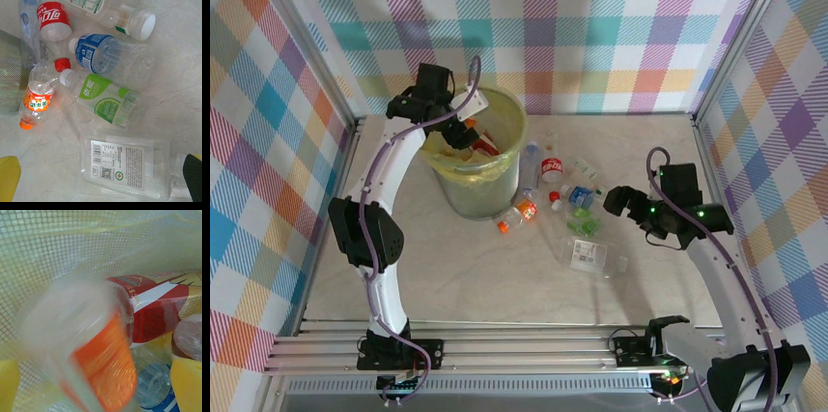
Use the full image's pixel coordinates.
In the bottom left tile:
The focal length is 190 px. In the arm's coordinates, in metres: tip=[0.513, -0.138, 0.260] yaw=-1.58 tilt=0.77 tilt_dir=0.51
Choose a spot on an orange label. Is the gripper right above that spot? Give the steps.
Orange label: pixel (100, 374)
Going straight down, the gripper lands at: (122, 358)
Gap right in the image ~ -0.013 m
Gap up in the image ~ -0.010 m
Image right, in the arm's axes = (cos(yaw), sin(yaw)) = (cos(-1.58), sin(-1.58)) = (-0.009, -1.000)
Image up, in the arm's axes = (-sin(yaw), cos(yaw)) = (1.000, -0.009)
Move = gap right * image right + gap up * image up = -0.013 * (-0.009, -1.000) + (-0.010) * (1.000, -0.009) = (-0.010, 0.013) m
Goal = tip + move = (0.513, -0.138) + (-0.010, 0.013) = (0.503, -0.125) m
Distance to move = sqrt((-0.010)**2 + 0.013**2) = 0.016 m
Lined up (within 0.02 m)? 0.016 < 0.02, so yes
